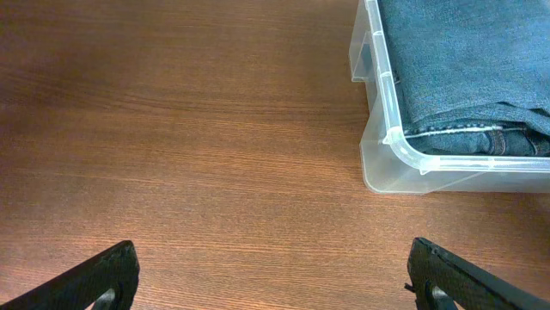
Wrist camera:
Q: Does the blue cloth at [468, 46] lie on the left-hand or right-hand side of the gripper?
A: right
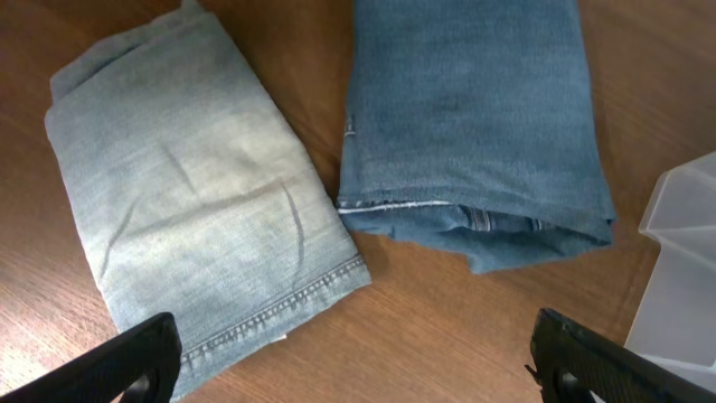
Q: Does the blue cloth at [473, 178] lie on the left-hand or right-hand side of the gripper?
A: right
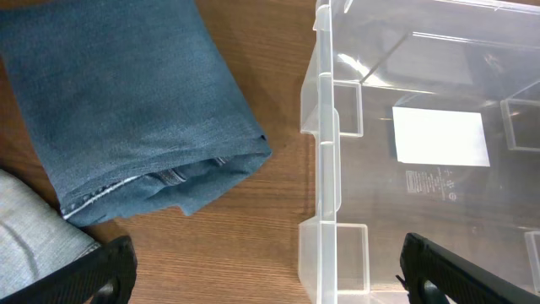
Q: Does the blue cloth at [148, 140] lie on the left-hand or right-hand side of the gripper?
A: left
